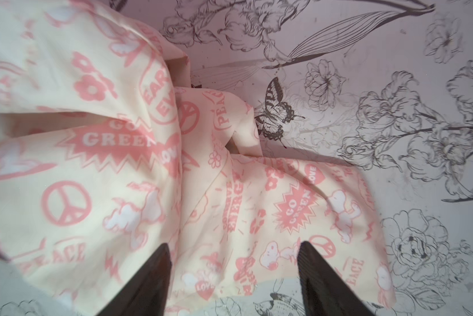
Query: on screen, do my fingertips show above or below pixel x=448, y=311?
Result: Above.
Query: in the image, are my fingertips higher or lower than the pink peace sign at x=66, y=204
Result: Lower.
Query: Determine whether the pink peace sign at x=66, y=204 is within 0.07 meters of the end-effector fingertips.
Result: No.
